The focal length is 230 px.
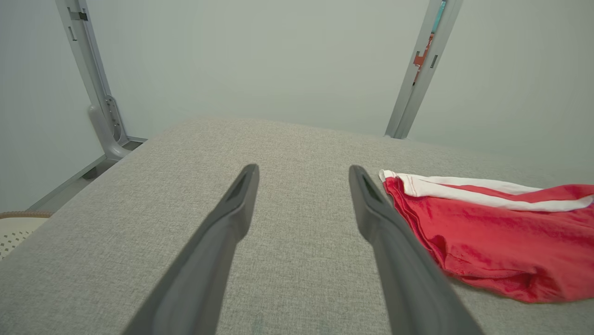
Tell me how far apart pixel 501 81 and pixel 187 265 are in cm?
87.0

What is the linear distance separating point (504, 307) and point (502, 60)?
2.270 ft

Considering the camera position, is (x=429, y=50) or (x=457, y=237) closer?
(x=457, y=237)

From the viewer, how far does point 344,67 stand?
25.57 inches

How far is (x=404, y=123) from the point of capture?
0.73 meters

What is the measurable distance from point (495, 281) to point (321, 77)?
0.61m

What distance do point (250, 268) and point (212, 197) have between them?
9.7cm

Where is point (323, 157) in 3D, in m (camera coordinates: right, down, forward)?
(0.040, -0.015, 0.343)

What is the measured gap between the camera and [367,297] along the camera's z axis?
0.19m

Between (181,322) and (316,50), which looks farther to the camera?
(316,50)

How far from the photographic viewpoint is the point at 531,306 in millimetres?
189

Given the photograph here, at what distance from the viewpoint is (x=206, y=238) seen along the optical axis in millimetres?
69

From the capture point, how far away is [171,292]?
2.17 inches

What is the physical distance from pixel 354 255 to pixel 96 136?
86.3 centimetres

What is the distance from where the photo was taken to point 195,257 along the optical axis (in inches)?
2.50

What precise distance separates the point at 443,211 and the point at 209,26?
2.354ft

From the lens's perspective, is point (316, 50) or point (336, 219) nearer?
point (336, 219)

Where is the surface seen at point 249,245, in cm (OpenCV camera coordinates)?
(-4.5, 7.3, 21.4)

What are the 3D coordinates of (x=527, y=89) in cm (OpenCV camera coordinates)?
(66.6, -22.4, 62.0)

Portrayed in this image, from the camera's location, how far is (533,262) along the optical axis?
0.622ft

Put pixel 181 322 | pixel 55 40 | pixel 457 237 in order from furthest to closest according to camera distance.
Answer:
pixel 55 40, pixel 457 237, pixel 181 322

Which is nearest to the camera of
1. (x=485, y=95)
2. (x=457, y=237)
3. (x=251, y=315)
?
(x=251, y=315)

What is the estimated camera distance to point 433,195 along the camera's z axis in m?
0.26
